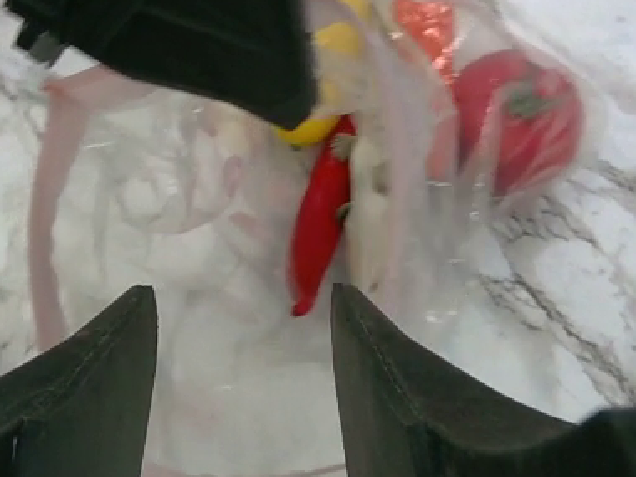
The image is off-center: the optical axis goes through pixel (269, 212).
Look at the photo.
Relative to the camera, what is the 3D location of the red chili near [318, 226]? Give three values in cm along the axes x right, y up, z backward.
(2.7, -0.8, -36.0)
